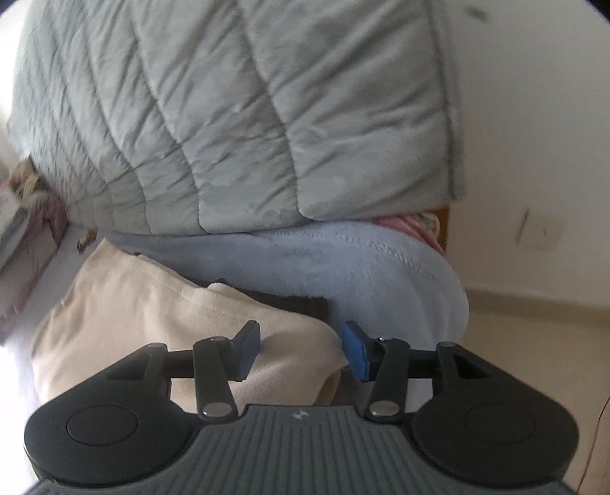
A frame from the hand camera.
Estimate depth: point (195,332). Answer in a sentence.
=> From the viewpoint of this photo, point (195,332) is 18.1 centimetres away.
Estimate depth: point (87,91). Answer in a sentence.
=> From the viewpoint of this photo, point (87,91) is 27.7 centimetres away.
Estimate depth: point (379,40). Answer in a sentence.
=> From the viewpoint of this photo, point (379,40) is 13.3 centimetres away.
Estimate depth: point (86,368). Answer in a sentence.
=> From the viewpoint of this photo, point (86,368) is 19.9 centimetres away.
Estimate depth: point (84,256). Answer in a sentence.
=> From the viewpoint of this photo, point (84,256) is 50.4 centimetres away.
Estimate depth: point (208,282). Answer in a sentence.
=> From the viewpoint of this photo, point (208,282) is 30.5 centimetres away.
